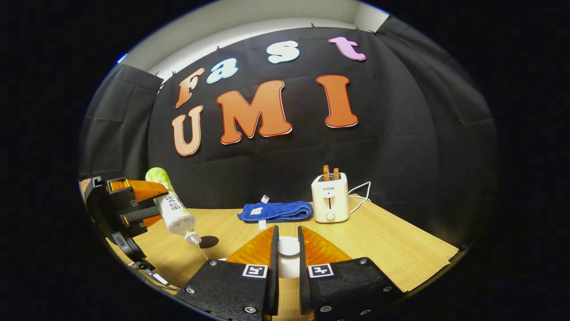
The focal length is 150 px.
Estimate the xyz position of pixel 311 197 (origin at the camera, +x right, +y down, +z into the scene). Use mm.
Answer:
(115, 167, 618)

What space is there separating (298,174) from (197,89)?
2.862ft

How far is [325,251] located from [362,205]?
46.8 centimetres

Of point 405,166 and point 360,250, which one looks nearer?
point 360,250

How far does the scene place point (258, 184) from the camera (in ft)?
2.10

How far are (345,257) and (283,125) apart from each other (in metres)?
0.58

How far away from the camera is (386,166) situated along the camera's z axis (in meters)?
0.52

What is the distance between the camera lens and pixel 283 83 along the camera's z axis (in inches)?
22.45

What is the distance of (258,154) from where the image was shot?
619 mm

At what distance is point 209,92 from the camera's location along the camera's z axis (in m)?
0.65

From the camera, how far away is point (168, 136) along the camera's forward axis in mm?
705

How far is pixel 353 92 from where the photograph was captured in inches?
19.92

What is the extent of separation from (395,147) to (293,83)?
56.5 cm

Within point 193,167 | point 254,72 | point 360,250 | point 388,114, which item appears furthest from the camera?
point 193,167

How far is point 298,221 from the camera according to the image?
463mm

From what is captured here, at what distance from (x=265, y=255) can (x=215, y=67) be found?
1.11 m

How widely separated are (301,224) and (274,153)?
34.5cm

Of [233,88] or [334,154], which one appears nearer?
[334,154]

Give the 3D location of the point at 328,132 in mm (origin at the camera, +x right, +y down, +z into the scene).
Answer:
(177, -153, 563)

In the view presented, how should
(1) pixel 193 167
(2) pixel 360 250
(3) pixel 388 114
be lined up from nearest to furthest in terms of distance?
(2) pixel 360 250, (3) pixel 388 114, (1) pixel 193 167

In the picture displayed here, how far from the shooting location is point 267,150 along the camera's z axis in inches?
24.07

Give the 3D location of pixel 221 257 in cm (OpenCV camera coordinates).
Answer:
(-16.8, 27.5, 27.0)

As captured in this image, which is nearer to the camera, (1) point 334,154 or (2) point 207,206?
(1) point 334,154
